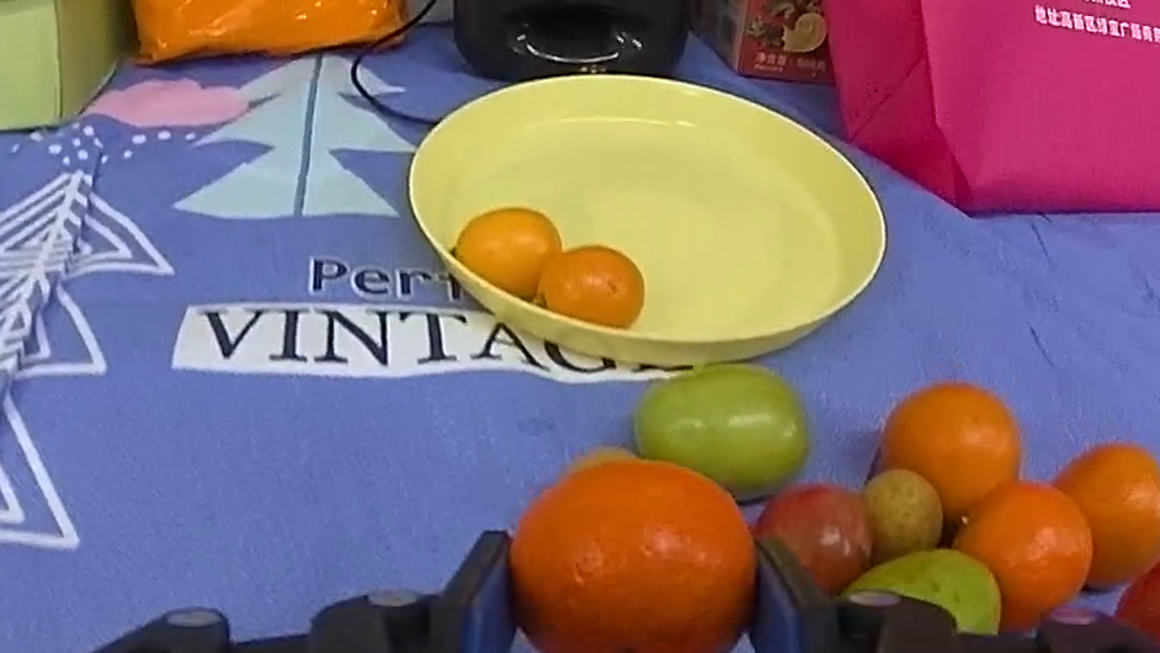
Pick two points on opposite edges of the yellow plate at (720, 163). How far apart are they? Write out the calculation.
Physical span ≈ 19.0 cm
Opposite edges: (410, 202), (887, 242)
Apparent span = √((887 - 410)² + (242 - 202)²) = 479 px
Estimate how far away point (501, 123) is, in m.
0.416
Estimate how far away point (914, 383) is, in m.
0.326
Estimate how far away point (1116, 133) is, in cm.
46.1
